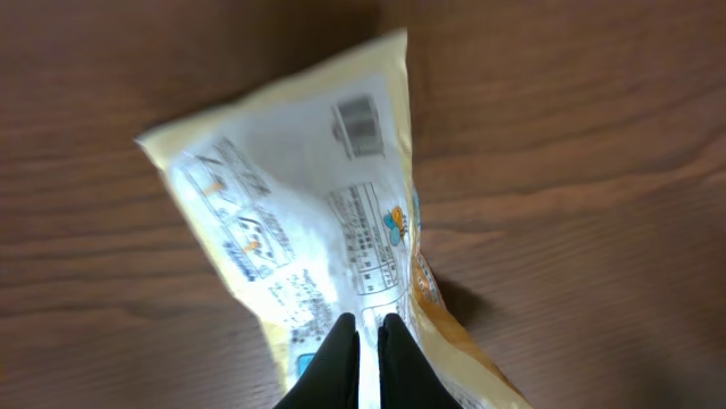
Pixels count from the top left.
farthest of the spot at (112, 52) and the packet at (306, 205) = The spot at (112, 52).
